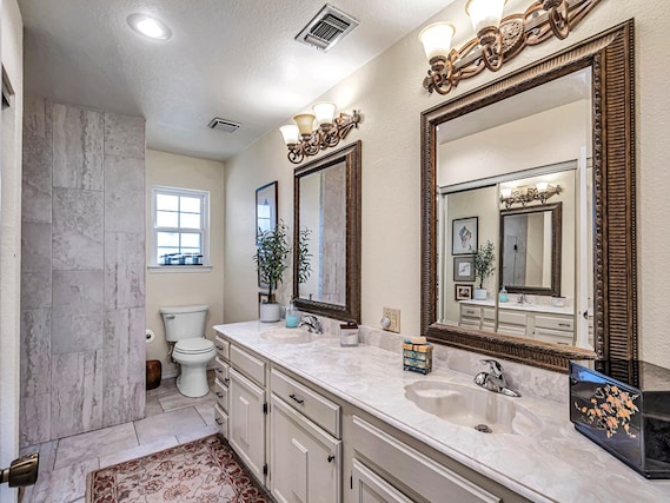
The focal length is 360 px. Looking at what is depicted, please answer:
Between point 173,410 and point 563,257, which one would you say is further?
point 173,410

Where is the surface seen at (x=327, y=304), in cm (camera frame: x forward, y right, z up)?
(241, -4, -35)

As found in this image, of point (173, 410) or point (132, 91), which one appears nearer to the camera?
point (132, 91)

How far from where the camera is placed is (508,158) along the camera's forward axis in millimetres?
1455

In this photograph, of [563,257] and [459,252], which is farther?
[459,252]

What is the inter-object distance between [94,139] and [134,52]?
1159mm

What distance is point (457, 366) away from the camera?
5.11 feet

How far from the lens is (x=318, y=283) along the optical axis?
2.53 m

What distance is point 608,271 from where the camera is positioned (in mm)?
1119

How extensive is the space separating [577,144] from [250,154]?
3.03 metres

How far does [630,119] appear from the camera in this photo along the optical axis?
1.08 m

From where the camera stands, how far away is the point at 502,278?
147 centimetres

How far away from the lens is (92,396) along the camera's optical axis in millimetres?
2873

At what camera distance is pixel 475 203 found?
5.15 ft

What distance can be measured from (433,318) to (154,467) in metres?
2.03

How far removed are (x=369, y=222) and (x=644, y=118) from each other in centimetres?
128

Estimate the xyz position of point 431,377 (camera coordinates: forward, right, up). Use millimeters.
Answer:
(1489, 402, -522)

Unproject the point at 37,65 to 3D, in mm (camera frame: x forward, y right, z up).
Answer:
(2227, -1792, 1121)

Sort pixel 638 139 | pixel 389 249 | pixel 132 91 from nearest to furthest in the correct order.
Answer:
pixel 638 139 < pixel 389 249 < pixel 132 91

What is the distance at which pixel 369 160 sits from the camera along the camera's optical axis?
2105 mm

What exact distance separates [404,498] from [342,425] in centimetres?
35

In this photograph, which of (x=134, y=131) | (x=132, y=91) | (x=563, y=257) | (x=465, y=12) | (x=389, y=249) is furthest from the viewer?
(x=134, y=131)

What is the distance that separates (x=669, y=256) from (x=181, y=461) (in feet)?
9.00
